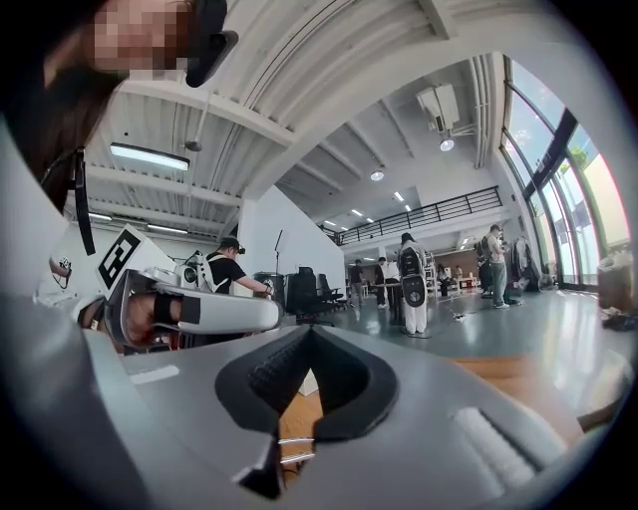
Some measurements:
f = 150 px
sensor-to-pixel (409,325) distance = 1.92 metres
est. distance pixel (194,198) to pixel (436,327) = 5.38 metres
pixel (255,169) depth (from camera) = 2.20 metres
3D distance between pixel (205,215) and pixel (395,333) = 5.15 metres
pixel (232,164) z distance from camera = 2.02 metres
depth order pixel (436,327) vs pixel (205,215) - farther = pixel (205,215)
